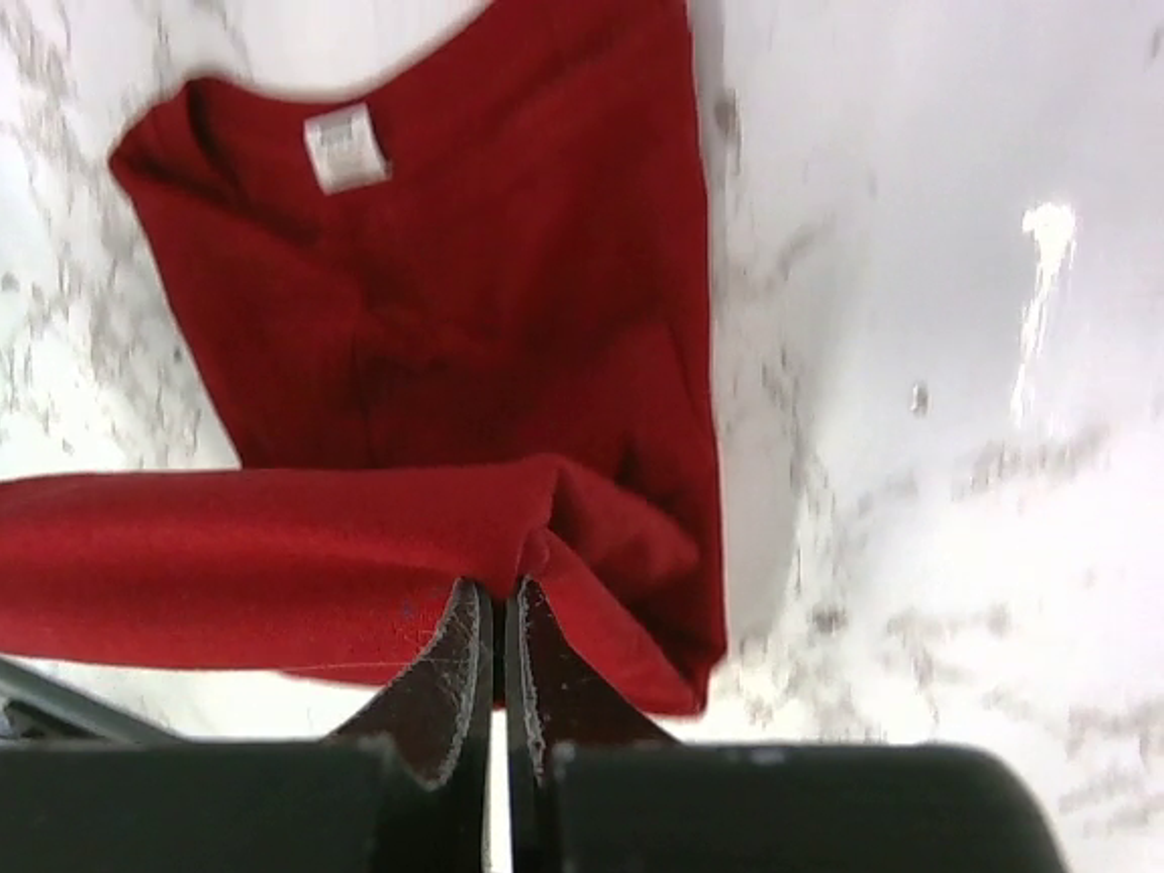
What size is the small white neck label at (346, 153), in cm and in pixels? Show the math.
Actual size: about 2.5 cm
Opposite edges: (332, 113), (357, 185)
Apparent size = sqrt((357 - 332)^2 + (185 - 113)^2) = 76 px
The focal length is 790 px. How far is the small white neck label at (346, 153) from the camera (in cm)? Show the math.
Depth = focal length * actual size / apparent size = 790 * 2.5 / 76 = 26.0 cm
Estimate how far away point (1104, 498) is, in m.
0.214
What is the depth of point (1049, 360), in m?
0.205
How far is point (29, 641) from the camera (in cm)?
23.9
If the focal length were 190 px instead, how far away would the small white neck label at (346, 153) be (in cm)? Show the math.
Depth = focal length * actual size / apparent size = 190 * 2.5 / 76 = 6.2 cm
